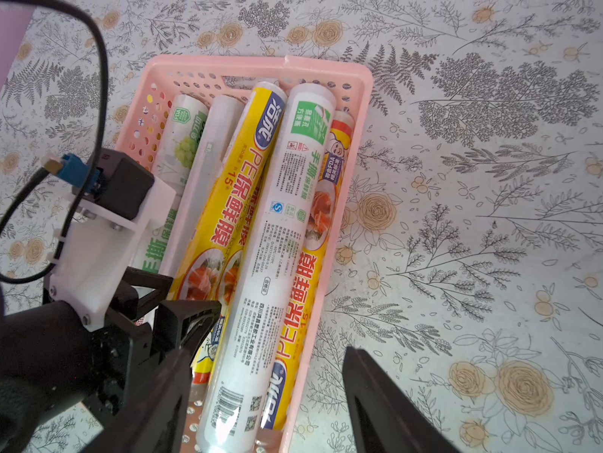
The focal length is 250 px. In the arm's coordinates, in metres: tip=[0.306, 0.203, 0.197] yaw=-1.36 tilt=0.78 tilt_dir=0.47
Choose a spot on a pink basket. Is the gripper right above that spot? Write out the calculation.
Pink basket: at (205, 77)
Where the gripper would land: (305, 329)
Gap right in the image ≈ -0.103 m
Gap up in the image ≈ 0.258 m
Image right, in the arm's axes = (cos(yaw), sin(yaw)) = (cos(-1.36), sin(-1.36)) = (0.209, -0.978)
Image up, in the arm's axes = (-sin(yaw), cos(yaw)) = (0.978, 0.209)
Move = gap right × image right + gap up × image up = -0.103 × (0.209, -0.978) + 0.258 × (0.978, 0.209) = (0.231, 0.155) m
Goal = tip + move = (0.306, 0.203) + (0.231, 0.155) = (0.537, 0.358) m
Length of the move = √(0.231² + 0.155²) = 0.278 m
Lined up (within 0.02 m)? 0.278 ≥ 0.02, so no
